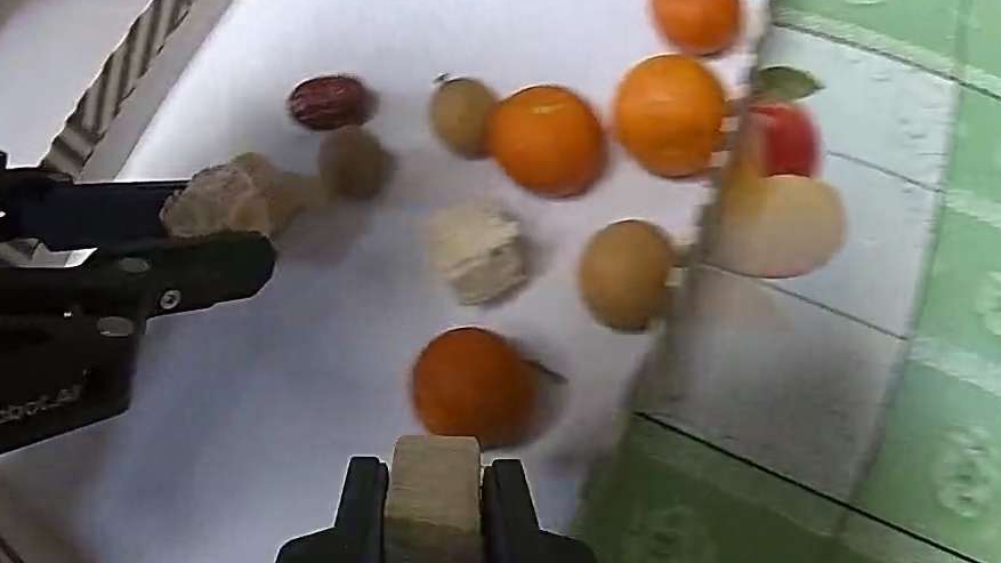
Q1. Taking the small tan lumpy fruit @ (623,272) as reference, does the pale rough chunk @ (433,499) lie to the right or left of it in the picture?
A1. left

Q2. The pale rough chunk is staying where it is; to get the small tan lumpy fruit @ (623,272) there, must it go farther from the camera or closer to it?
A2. closer

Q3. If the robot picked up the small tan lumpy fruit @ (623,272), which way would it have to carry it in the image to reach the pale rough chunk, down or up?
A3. down

